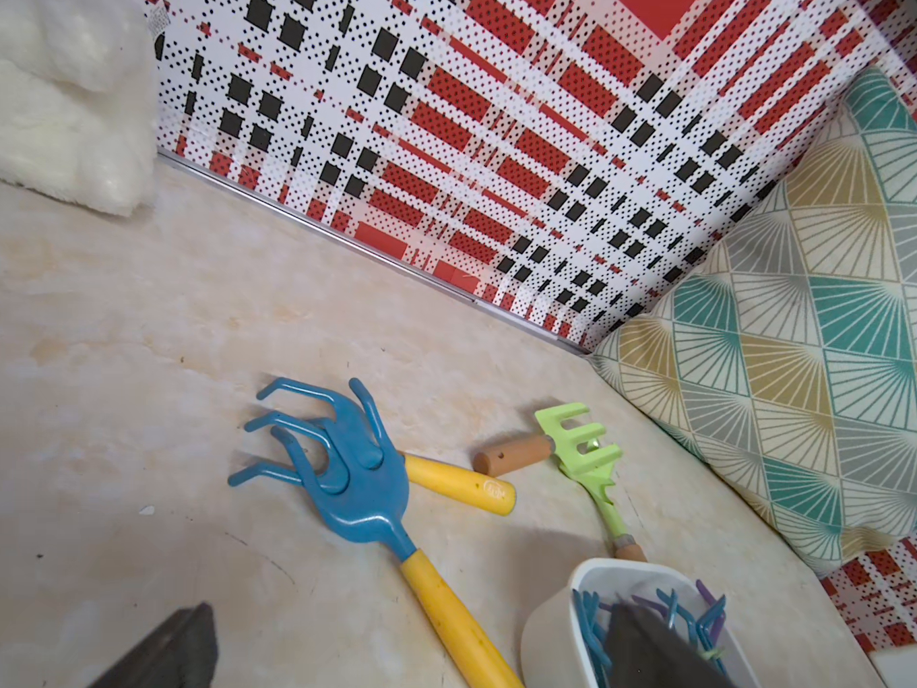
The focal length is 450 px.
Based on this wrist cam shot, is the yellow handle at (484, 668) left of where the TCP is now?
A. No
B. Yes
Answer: A
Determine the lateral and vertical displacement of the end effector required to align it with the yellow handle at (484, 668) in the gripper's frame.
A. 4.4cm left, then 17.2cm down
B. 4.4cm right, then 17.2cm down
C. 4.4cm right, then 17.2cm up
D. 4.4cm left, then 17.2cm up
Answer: B
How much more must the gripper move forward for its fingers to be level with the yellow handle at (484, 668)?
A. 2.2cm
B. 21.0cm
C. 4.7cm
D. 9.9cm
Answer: D
